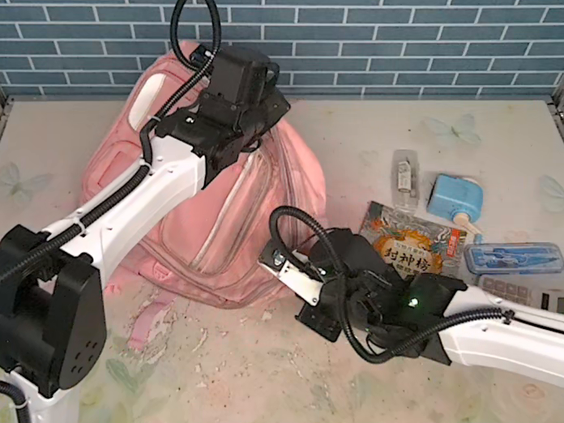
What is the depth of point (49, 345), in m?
0.499
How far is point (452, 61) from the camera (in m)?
1.204
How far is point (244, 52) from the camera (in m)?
0.706
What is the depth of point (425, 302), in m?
0.604
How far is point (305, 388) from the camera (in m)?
0.867
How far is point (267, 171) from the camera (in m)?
0.858
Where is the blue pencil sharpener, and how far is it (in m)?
(450, 195), 1.025 m
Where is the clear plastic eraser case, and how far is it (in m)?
(407, 163), 1.116 m
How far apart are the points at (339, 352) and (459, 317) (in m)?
0.388
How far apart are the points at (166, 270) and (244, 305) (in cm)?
14.5
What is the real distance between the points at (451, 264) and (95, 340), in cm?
65.0
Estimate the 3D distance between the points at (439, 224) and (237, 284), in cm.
38.1
